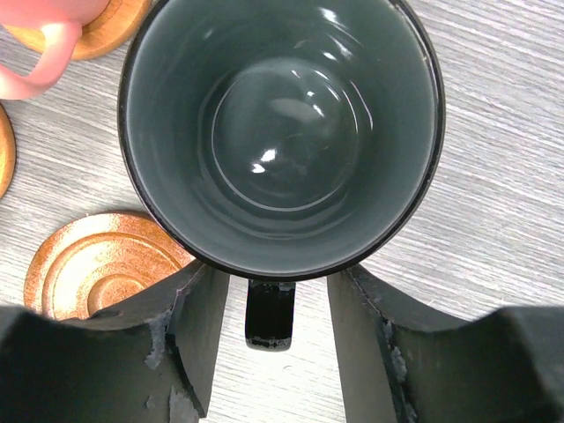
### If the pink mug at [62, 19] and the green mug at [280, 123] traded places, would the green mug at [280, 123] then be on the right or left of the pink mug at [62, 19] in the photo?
left

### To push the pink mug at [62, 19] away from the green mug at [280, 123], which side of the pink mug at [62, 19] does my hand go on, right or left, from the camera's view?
right

